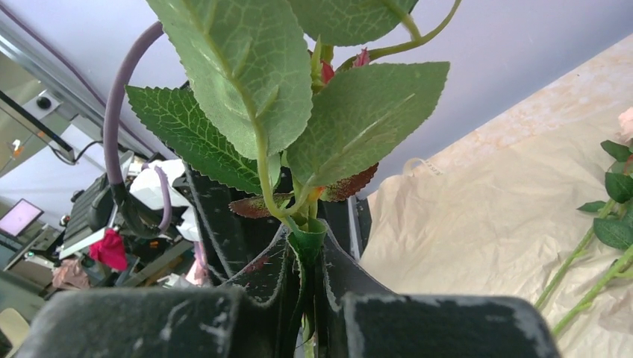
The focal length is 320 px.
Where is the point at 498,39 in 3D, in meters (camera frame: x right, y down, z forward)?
(0.345, -0.269, 0.606)

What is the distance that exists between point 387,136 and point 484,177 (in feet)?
1.746

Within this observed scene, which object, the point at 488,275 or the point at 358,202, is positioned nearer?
the point at 488,275

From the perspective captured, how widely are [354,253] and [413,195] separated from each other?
0.164 m

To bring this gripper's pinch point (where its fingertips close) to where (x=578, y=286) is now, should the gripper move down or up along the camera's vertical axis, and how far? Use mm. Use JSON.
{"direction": "down", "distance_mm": 96}

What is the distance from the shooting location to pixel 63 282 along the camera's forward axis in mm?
2410

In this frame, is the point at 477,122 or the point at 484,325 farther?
the point at 477,122

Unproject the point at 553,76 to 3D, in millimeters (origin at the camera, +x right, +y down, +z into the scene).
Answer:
(478, -212, 643)

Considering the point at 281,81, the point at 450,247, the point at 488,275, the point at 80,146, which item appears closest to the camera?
the point at 281,81

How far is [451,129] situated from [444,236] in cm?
29.4

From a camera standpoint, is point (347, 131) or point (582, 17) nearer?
point (347, 131)

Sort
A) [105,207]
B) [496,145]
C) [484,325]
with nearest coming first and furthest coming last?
[484,325] → [496,145] → [105,207]

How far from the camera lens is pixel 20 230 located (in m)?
2.522

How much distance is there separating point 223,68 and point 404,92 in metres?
0.044

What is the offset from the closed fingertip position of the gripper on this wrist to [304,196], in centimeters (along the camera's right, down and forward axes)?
(0.0, -1.6, -5.1)

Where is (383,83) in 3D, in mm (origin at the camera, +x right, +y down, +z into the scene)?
(17, -25, 83)

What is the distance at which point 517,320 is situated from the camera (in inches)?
1.24

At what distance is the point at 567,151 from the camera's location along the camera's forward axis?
1.564 ft

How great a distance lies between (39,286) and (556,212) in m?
3.416

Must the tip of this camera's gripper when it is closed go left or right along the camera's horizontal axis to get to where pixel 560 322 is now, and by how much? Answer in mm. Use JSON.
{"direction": "right", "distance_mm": 265}

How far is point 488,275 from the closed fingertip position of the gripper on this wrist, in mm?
383

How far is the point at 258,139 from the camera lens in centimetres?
7.9

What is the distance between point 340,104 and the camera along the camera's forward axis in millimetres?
86

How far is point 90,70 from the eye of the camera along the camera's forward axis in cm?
63.9

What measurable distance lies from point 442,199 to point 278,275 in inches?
21.67

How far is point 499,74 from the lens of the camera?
0.644 m

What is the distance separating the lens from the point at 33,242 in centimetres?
253.9
